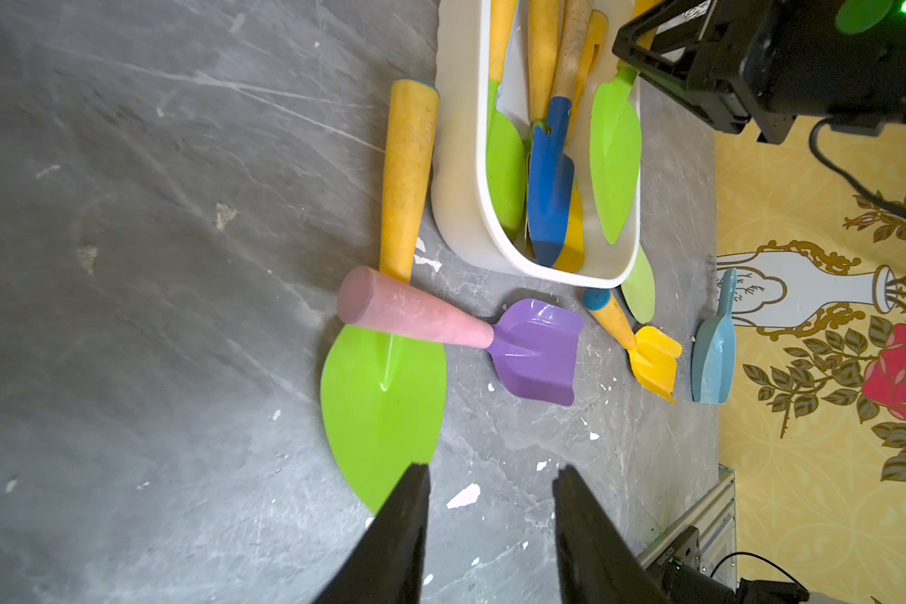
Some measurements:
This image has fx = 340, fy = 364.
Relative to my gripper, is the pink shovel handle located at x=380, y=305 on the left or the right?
left
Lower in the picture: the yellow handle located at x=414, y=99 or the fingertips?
the fingertips
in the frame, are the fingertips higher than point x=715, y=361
no
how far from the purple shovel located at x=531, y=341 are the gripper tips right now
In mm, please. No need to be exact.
176
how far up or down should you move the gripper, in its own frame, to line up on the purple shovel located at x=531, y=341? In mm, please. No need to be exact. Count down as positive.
64
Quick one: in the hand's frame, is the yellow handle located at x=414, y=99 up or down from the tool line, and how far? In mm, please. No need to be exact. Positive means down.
-93
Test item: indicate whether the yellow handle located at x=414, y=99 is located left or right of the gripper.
left
